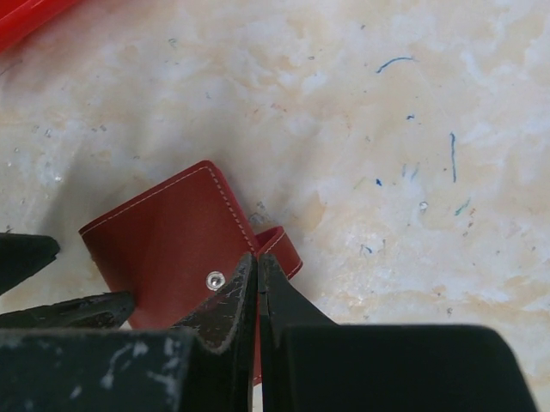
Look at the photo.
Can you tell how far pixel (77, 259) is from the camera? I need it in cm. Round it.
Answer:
Around 19 cm.
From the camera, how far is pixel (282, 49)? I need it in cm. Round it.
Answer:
Depth: 18 cm.
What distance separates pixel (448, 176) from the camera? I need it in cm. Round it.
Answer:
It's 19 cm away.
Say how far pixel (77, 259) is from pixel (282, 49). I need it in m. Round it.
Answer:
Around 0.15 m.
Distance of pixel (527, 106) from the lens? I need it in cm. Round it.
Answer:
The depth is 18 cm.
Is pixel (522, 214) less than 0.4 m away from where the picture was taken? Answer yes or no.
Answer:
Yes
